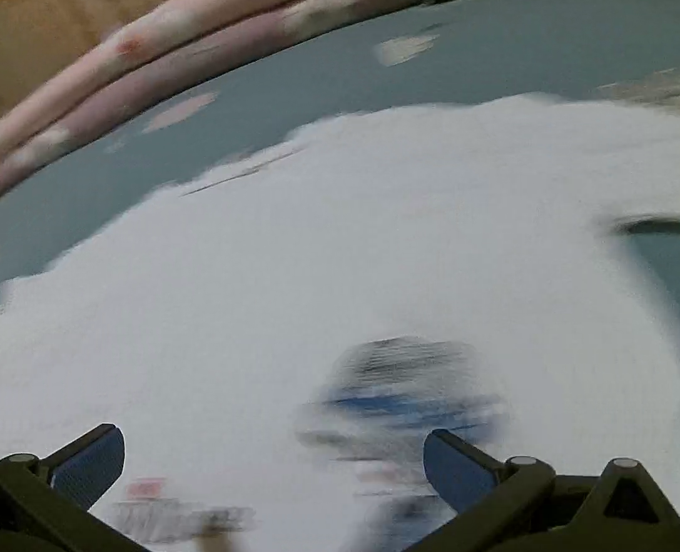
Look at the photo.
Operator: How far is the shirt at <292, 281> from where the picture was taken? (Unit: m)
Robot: The camera is 0.248 m from the shirt at <292, 281>.
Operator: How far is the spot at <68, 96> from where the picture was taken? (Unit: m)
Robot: The camera is 0.961 m from the spot at <68, 96>.
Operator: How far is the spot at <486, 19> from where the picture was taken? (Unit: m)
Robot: The camera is 0.562 m from the spot at <486, 19>.
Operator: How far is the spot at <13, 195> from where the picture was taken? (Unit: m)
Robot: The camera is 0.944 m from the spot at <13, 195>.
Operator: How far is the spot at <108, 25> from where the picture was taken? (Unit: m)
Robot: The camera is 2.075 m from the spot at <108, 25>.
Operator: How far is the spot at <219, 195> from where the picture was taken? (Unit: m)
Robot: The camera is 0.376 m from the spot at <219, 195>.
